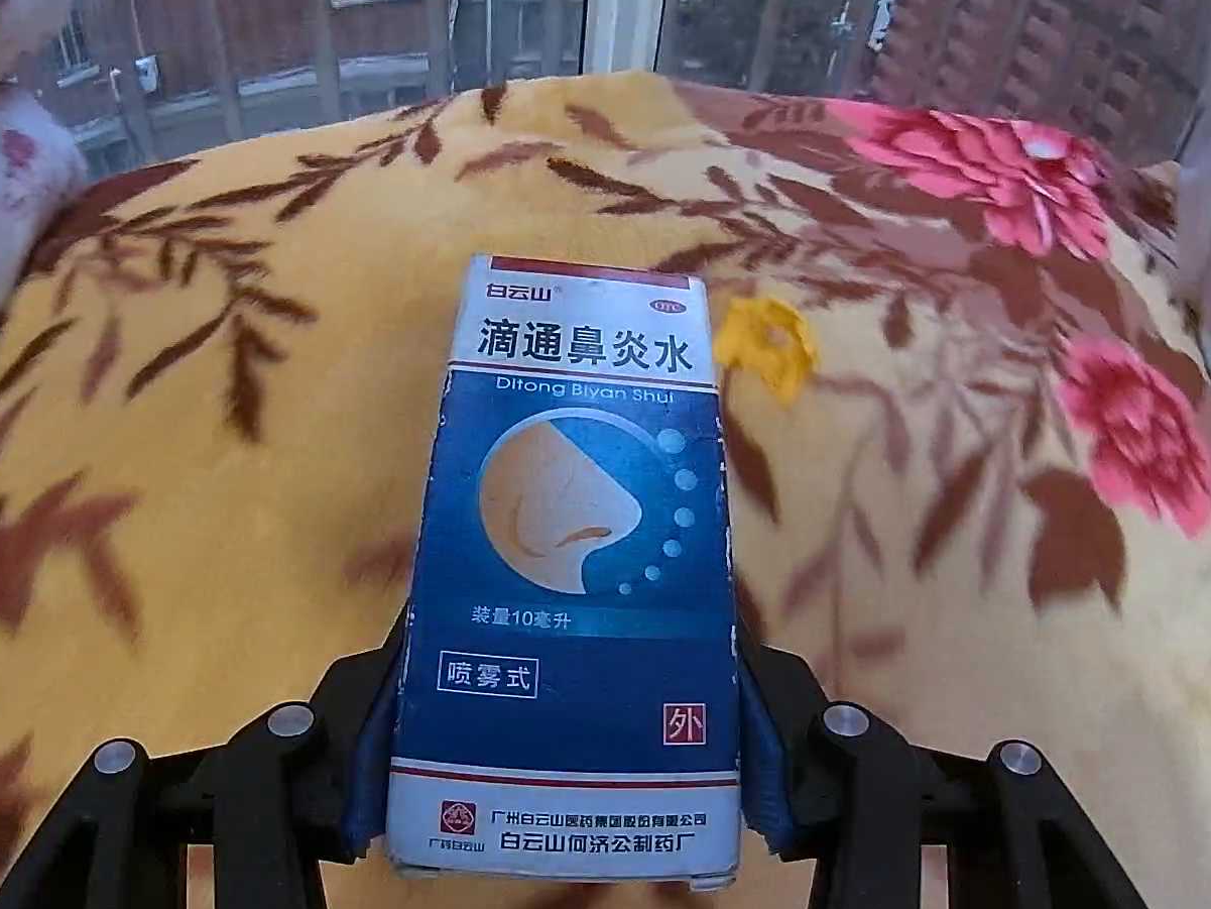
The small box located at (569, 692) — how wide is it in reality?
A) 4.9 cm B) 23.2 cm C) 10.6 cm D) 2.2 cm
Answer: A)
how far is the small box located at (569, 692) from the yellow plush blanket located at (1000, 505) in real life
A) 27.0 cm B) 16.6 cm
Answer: A)
